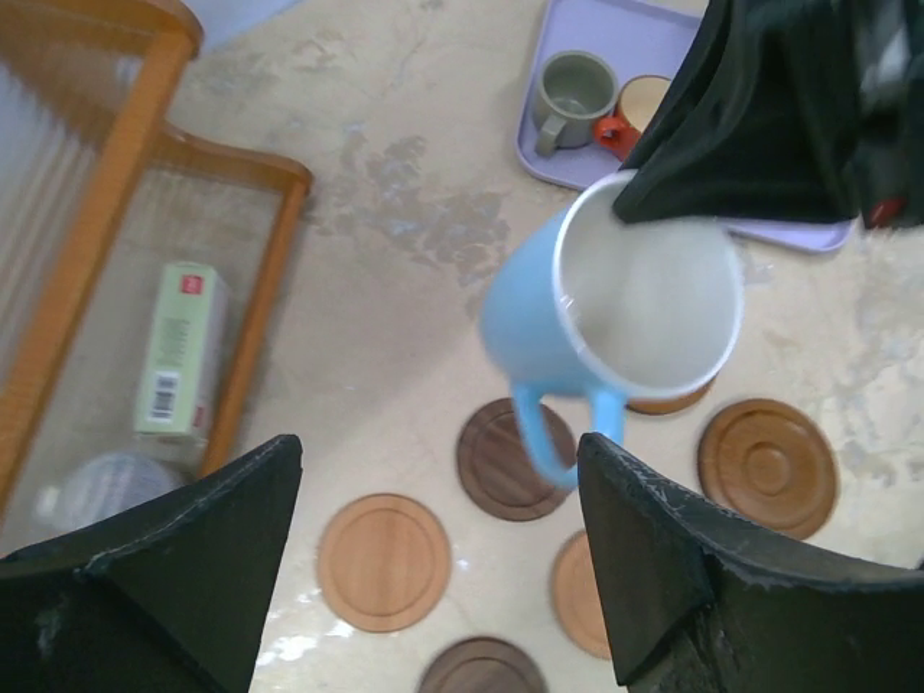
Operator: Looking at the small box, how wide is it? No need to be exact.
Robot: 47 millimetres.
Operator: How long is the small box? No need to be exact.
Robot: 113 millimetres.
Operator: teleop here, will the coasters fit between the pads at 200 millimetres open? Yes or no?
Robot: Yes.
